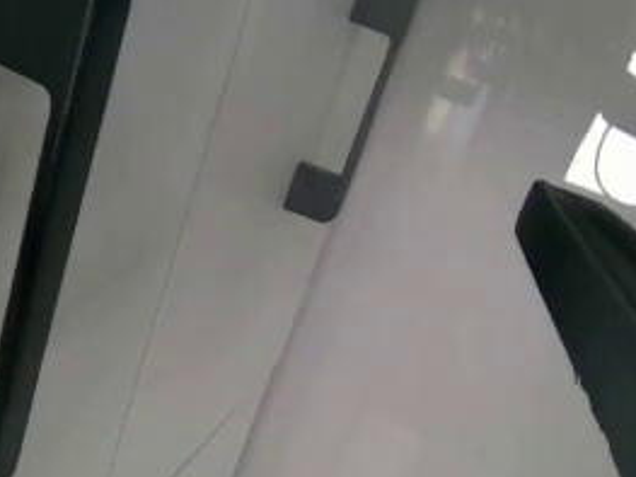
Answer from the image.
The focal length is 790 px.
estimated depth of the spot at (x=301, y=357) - 595 mm
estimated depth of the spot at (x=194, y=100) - 223 mm
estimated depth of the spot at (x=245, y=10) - 234 mm
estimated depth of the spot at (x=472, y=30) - 512 mm
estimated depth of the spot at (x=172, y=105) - 209 mm
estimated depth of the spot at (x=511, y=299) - 540 mm
